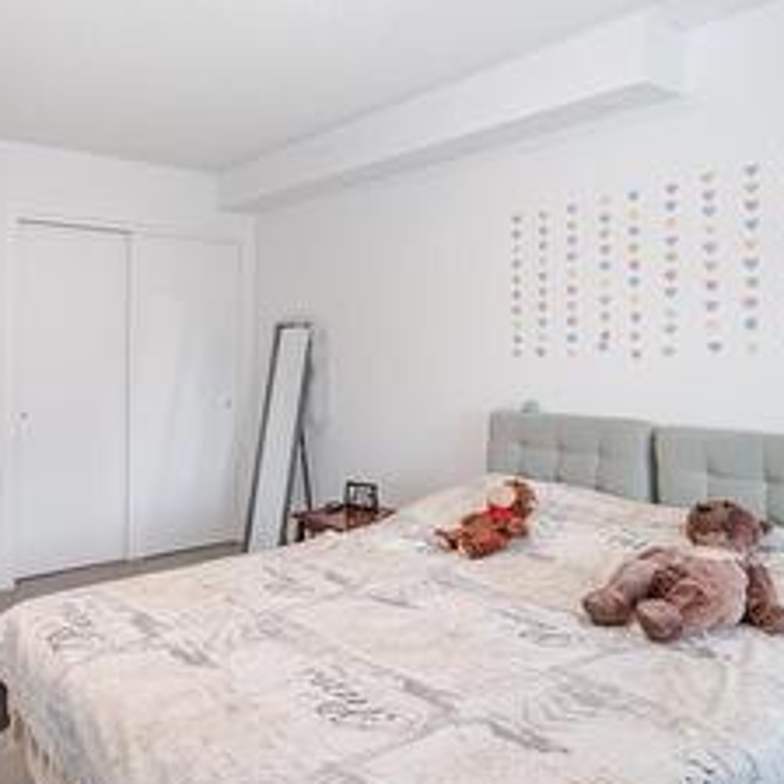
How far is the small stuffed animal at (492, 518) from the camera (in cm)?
270.1
